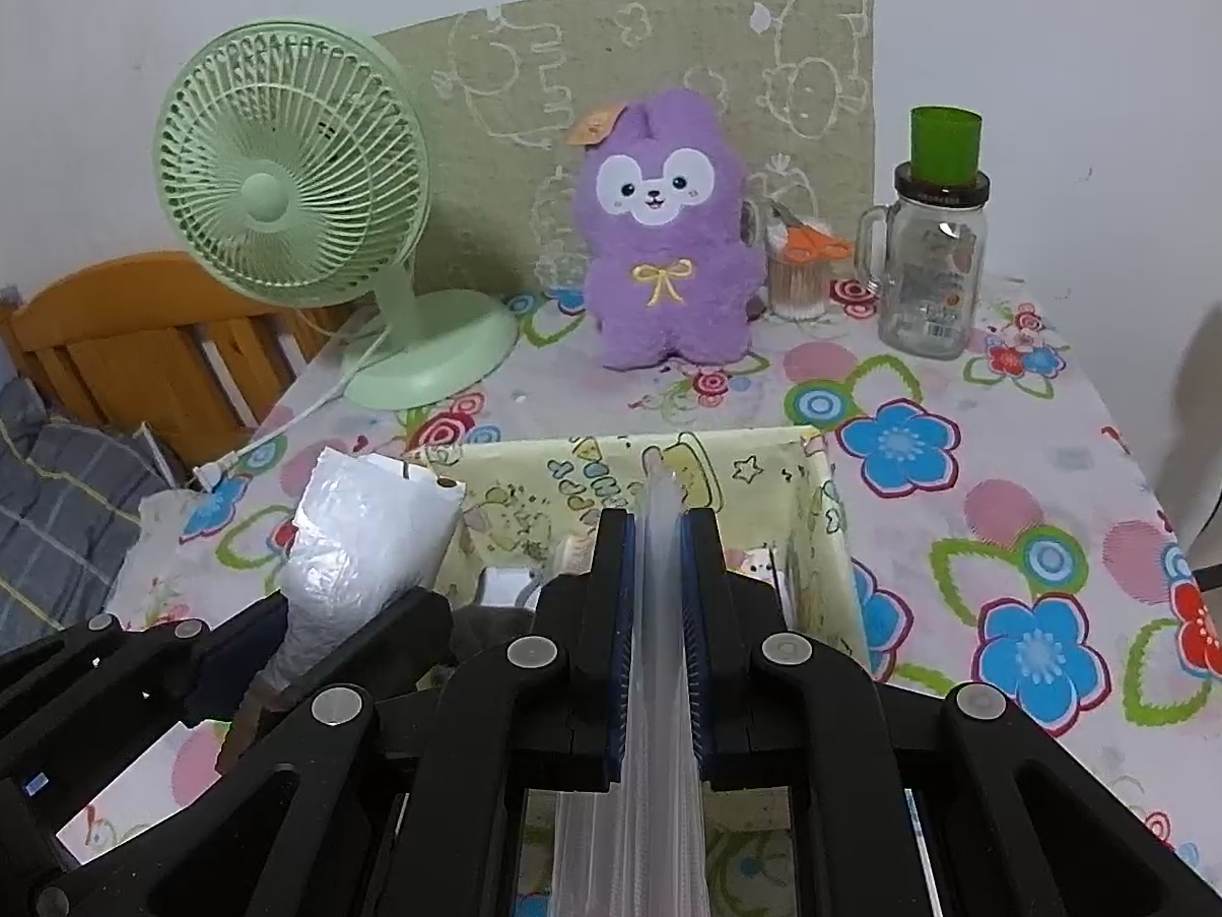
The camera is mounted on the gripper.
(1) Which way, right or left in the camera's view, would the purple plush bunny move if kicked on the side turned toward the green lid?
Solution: left
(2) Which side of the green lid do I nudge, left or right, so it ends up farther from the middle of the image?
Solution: left
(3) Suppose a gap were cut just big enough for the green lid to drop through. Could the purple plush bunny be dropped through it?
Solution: no
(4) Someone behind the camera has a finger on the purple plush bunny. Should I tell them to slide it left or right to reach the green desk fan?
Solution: left
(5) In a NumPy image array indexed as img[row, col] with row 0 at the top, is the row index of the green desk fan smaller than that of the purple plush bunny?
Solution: yes
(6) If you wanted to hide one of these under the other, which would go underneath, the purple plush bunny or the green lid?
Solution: the green lid
